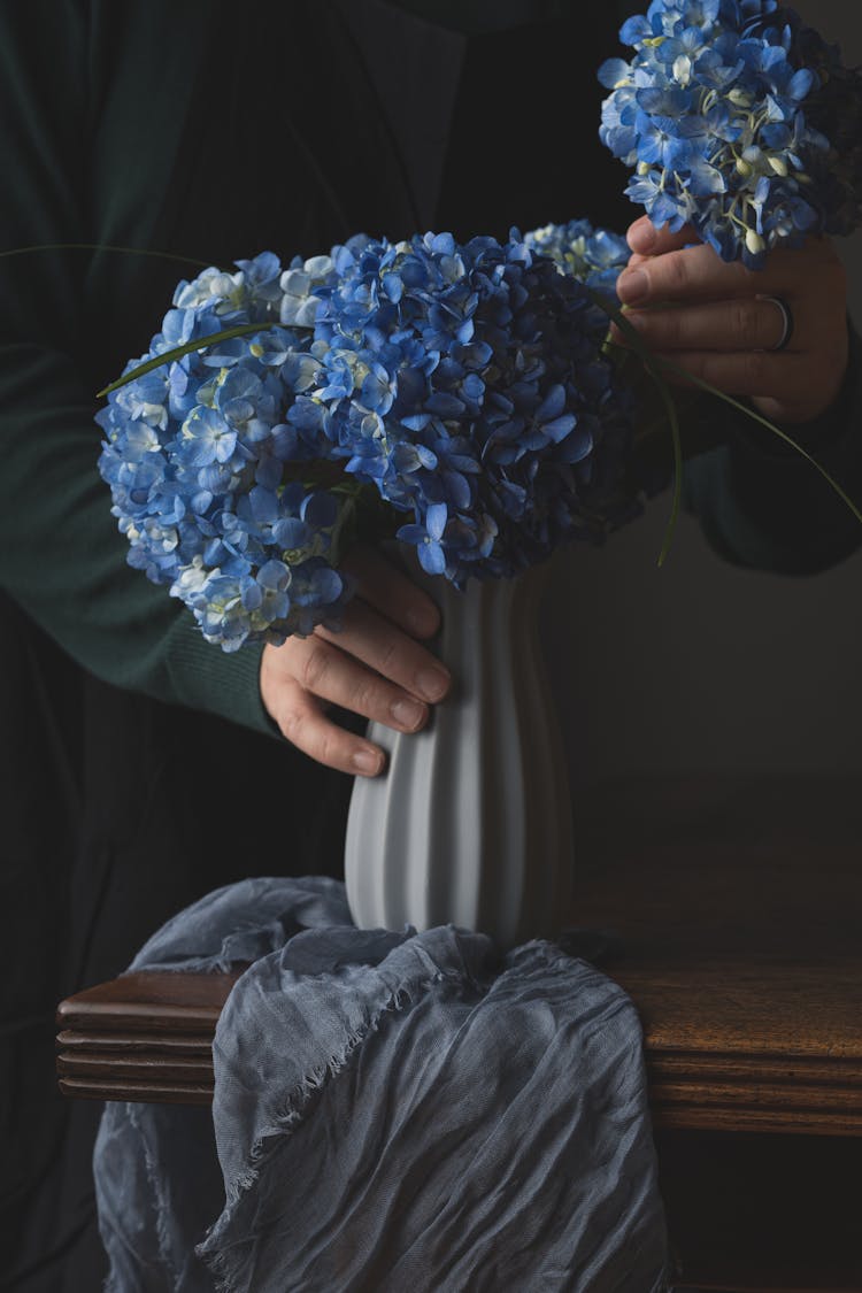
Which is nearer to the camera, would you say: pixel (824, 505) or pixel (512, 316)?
Pixel (512, 316).
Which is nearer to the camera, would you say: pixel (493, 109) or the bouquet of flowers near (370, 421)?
The bouquet of flowers near (370, 421).
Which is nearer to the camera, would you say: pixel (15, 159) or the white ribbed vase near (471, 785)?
The white ribbed vase near (471, 785).
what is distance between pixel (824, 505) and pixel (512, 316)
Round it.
0.5 metres.
